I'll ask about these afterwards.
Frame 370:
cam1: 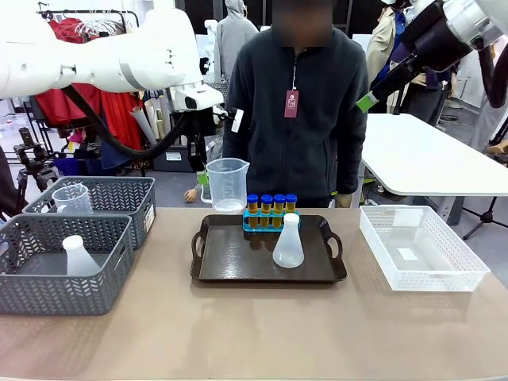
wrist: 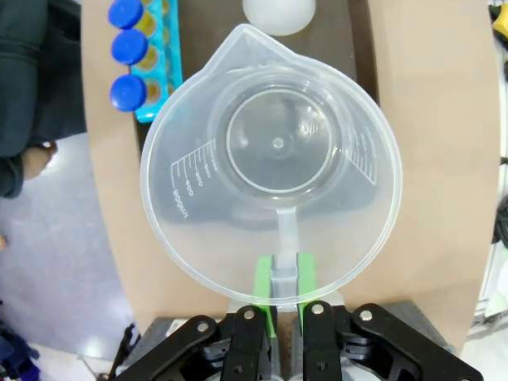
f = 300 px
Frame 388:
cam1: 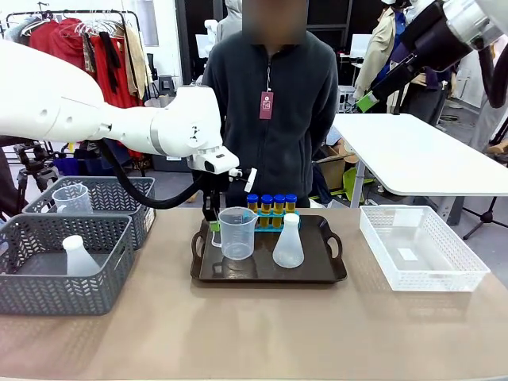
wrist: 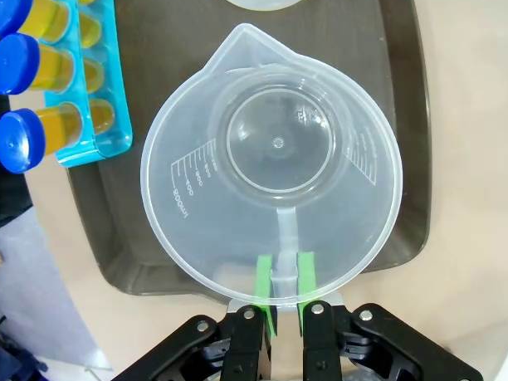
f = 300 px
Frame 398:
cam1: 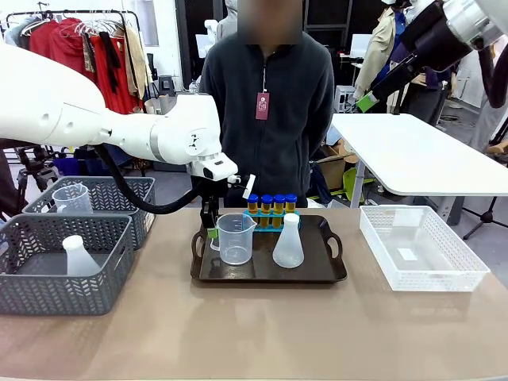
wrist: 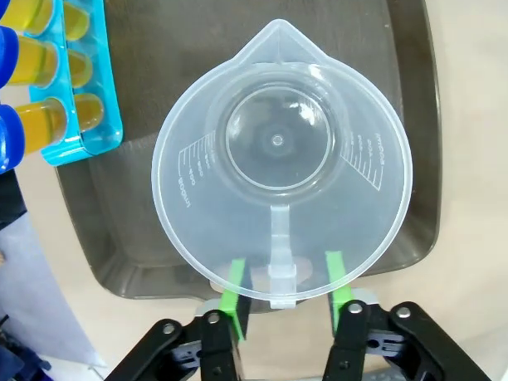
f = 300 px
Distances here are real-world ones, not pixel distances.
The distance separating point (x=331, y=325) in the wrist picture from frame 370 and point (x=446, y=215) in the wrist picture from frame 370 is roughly 0.379 m.
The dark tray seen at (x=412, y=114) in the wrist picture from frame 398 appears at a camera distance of 0.193 m.
